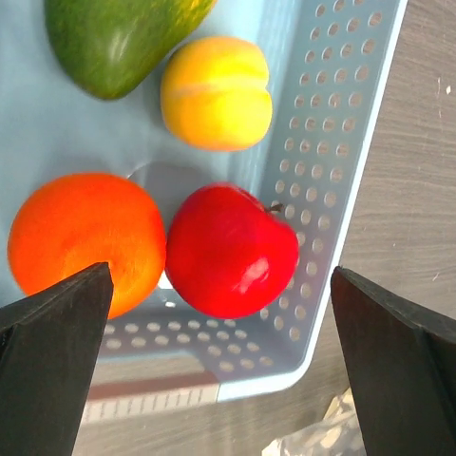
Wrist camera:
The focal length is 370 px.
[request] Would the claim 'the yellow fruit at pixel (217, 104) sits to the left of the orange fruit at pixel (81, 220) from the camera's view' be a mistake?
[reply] Yes.
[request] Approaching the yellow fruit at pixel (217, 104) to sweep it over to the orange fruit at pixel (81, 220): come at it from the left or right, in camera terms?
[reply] Right.
